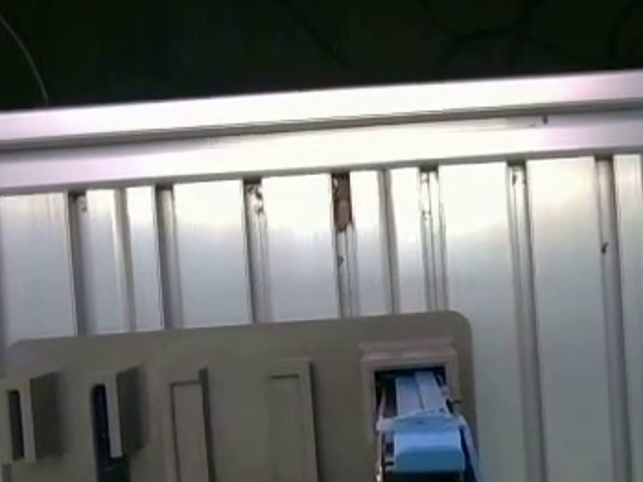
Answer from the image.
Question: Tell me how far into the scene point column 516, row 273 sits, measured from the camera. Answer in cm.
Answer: approximately 32.5 cm

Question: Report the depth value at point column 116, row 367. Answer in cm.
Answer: approximately 33.4 cm

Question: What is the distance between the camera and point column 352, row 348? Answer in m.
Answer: approximately 0.323 m

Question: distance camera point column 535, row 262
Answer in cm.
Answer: approximately 32.4 cm

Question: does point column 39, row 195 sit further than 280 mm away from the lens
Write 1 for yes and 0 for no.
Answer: 1

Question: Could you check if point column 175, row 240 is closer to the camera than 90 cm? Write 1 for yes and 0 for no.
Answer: 1

